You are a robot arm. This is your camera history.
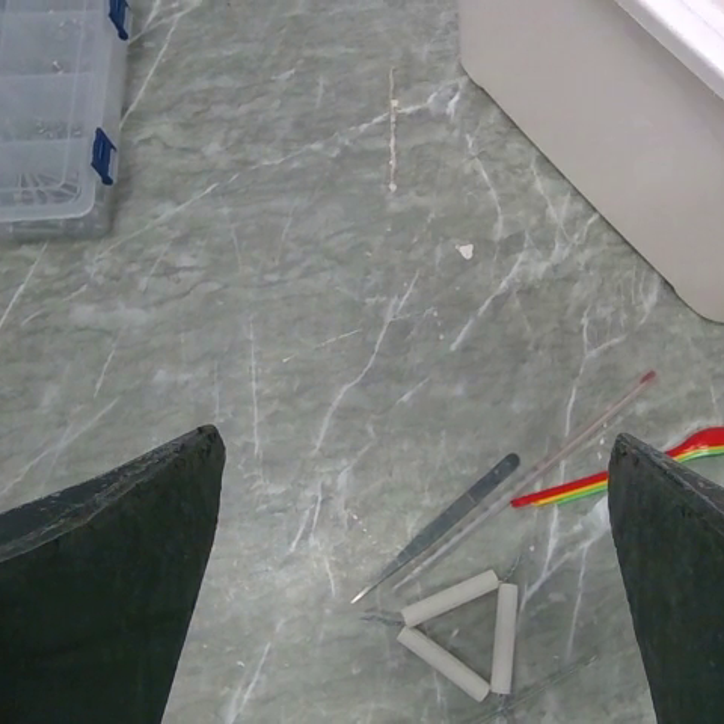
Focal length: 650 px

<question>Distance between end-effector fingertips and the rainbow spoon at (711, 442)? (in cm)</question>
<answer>approx. 28.4 cm</answer>
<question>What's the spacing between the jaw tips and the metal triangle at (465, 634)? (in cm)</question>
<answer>approx. 24.1 cm</answer>
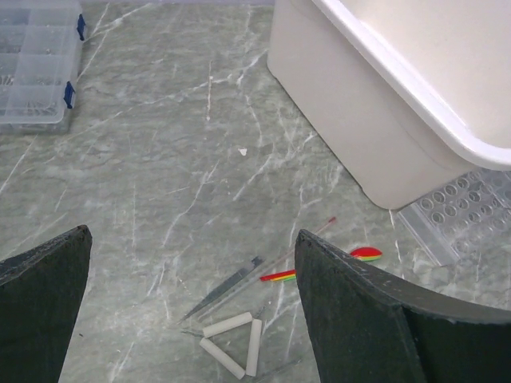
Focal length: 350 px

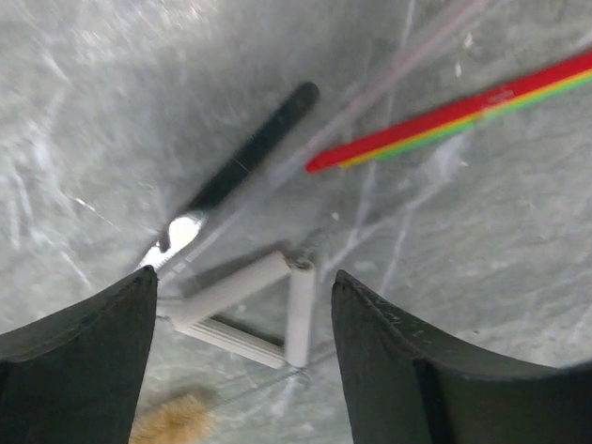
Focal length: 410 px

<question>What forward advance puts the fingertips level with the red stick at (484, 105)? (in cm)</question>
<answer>approx. 4.0 cm</answer>
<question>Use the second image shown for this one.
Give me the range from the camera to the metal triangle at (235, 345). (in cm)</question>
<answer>approx. 36.4 cm</answer>
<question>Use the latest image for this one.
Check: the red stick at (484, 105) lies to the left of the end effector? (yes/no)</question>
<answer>no</answer>
